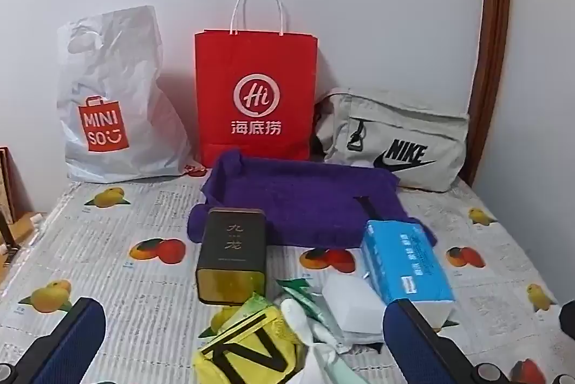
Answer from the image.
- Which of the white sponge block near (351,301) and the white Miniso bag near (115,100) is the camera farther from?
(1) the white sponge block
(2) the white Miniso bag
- (2) the white Miniso bag
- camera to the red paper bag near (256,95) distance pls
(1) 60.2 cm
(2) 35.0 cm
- (1) 60.2 cm
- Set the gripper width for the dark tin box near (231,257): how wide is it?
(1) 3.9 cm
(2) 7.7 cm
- (2) 7.7 cm
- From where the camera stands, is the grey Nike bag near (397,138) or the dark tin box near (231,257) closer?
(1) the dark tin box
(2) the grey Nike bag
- (1) the dark tin box
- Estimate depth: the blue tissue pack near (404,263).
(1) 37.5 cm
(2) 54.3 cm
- (1) 37.5 cm
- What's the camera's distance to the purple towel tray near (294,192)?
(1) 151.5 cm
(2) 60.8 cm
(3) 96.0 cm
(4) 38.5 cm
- (2) 60.8 cm
